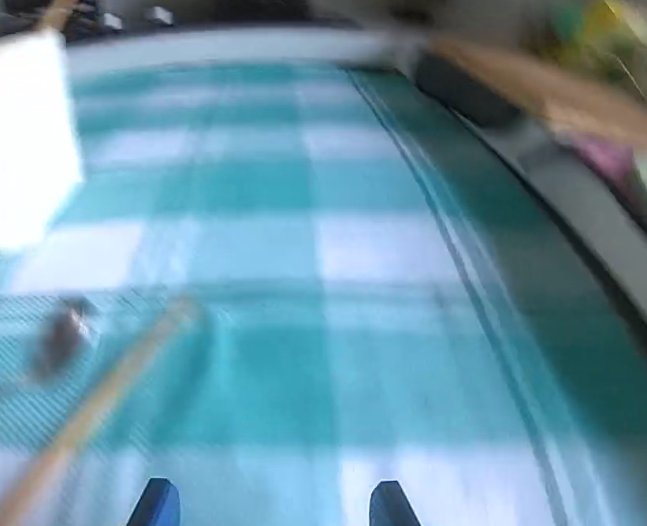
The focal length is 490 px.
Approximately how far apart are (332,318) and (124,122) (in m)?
0.359

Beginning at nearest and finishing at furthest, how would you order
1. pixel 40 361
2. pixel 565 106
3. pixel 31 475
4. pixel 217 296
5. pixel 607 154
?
1. pixel 31 475
2. pixel 40 361
3. pixel 217 296
4. pixel 607 154
5. pixel 565 106

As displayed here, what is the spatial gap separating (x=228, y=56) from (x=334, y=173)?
412mm

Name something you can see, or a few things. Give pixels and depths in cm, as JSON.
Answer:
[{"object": "wooden cutting board", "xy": [555, 92], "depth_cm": 36.1}]

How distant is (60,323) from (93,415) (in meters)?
0.043

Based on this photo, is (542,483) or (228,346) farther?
(228,346)

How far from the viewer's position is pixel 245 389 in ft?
0.601

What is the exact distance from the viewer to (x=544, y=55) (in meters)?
0.717

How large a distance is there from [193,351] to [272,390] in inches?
1.61

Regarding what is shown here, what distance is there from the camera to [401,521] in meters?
0.090

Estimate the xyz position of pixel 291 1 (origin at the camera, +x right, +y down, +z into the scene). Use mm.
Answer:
(-45, -502, 828)

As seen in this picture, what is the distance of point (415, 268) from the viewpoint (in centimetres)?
26.1

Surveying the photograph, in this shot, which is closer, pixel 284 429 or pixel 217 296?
pixel 284 429

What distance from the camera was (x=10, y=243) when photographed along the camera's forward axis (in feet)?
0.847

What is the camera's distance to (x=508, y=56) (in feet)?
1.706

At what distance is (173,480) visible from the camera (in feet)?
0.482

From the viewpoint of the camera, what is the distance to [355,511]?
14.3cm

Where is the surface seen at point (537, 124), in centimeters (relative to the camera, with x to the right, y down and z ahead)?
(15.9, -10.9, 32.8)
